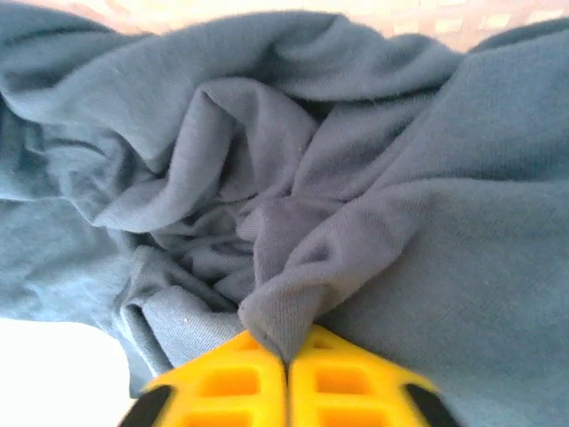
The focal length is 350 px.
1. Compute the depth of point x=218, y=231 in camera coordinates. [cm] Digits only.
13.0
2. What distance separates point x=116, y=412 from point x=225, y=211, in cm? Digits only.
17.5
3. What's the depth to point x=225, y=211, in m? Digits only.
0.124
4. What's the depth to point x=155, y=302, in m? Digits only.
0.115
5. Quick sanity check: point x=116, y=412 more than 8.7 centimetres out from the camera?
yes
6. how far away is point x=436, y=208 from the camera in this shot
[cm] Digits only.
7.7
